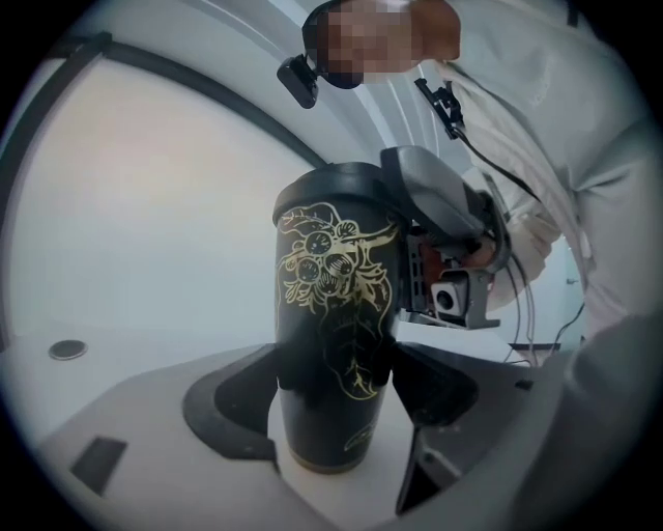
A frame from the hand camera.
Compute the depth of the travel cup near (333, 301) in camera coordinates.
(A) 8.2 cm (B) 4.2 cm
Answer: A
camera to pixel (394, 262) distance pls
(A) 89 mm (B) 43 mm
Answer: A
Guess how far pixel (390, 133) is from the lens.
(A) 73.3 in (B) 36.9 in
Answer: B
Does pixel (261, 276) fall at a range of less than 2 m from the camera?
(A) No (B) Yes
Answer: B
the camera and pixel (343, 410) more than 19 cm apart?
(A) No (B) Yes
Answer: A
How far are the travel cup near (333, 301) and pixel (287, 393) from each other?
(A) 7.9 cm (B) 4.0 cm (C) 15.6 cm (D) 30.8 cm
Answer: A
